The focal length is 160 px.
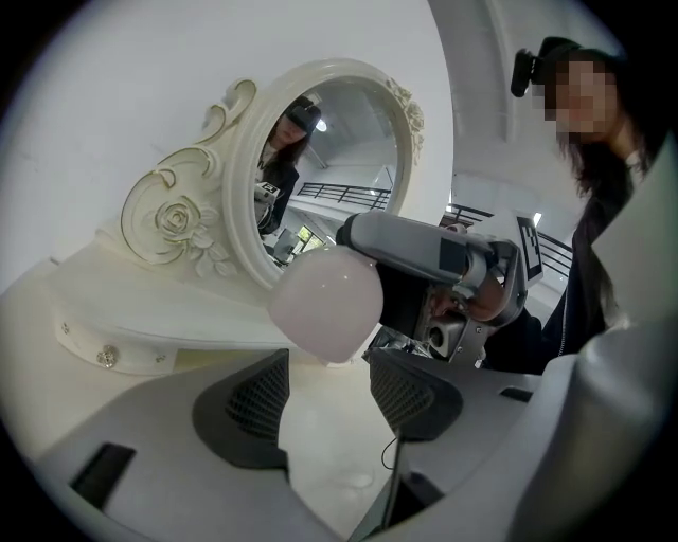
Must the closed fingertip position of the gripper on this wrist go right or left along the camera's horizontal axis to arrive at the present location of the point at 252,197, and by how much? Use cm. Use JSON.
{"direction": "left", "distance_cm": 14.3}

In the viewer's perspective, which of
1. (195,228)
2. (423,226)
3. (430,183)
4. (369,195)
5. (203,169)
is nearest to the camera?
(423,226)

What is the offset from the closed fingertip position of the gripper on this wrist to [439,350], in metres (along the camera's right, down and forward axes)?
(0.087, 0.022, 0.015)

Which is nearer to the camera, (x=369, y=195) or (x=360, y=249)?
(x=360, y=249)

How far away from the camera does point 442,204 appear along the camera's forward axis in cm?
100.2

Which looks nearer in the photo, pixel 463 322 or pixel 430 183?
pixel 463 322

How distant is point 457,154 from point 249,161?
5716 mm

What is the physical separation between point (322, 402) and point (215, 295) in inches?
13.02

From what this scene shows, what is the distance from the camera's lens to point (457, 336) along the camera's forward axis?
117 mm

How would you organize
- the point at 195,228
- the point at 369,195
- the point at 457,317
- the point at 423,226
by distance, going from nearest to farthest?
the point at 423,226 → the point at 457,317 → the point at 195,228 → the point at 369,195

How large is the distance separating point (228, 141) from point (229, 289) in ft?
0.806

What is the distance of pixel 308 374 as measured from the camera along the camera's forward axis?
1.195 ft

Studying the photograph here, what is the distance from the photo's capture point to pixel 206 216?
0.193 metres

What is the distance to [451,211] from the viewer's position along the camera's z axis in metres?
2.966

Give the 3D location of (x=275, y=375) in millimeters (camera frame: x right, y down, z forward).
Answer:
(-27, 46, 60)

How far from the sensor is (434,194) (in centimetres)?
77.2

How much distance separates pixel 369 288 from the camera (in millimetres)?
111

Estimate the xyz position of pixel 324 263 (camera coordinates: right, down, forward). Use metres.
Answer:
(-0.009, -0.005, 0.108)

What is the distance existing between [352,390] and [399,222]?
1.617 ft

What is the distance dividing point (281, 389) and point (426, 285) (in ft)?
0.460

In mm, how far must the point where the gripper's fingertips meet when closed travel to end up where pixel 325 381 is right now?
368

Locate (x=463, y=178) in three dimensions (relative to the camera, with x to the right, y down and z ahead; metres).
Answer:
(3.862, -2.822, 3.748)

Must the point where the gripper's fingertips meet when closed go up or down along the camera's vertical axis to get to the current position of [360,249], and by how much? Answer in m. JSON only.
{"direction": "up", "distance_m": 0.068}

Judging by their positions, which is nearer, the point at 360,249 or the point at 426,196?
the point at 360,249

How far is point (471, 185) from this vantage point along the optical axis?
3654mm

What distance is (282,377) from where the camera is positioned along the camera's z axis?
65 mm

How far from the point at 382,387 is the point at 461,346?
0.348ft
